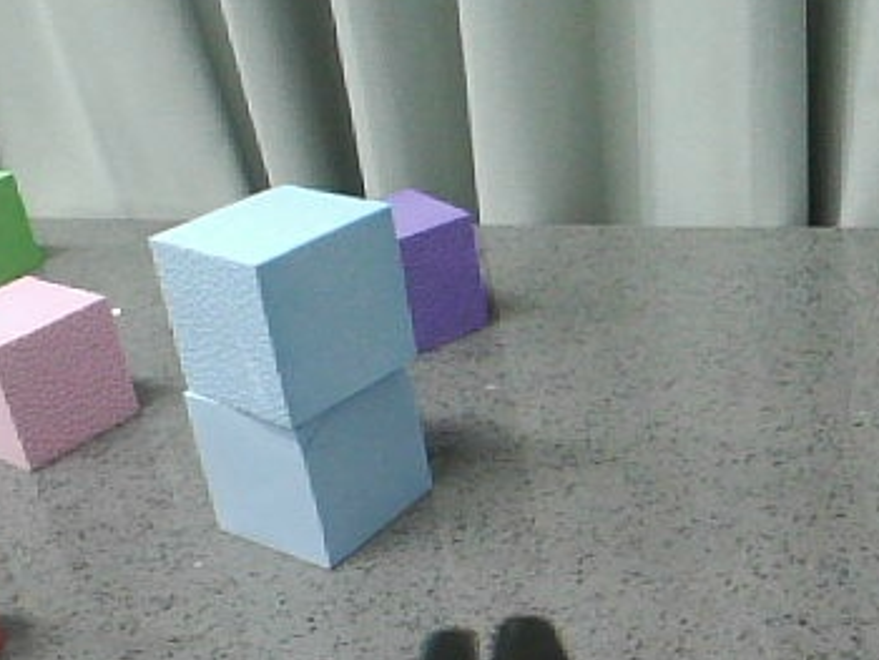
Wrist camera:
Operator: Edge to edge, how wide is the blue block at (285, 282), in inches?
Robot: 3.2in
